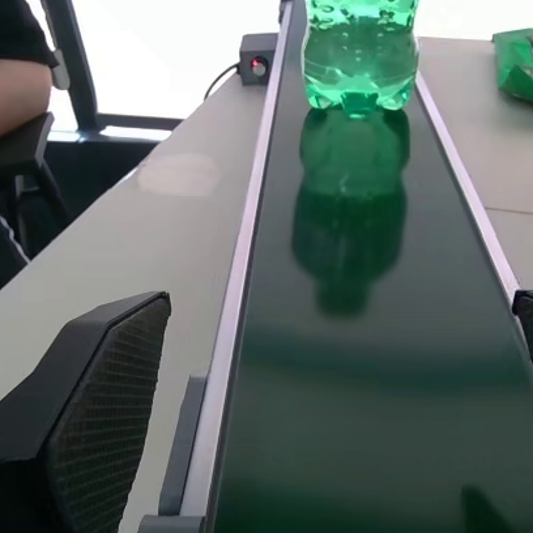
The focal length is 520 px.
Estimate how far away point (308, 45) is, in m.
0.270
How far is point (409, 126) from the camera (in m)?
0.271
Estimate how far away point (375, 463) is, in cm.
11.8
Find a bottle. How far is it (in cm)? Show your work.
Pixel: (361, 21)
Endpoints: (310, 28), (413, 28)
Apparent size = 413 - 310 = 103 px
Actual size ≈ 5.2 cm
Depth = focal length * actual size / apparent size = 520 * 5.2 / 103 = 26.3 cm
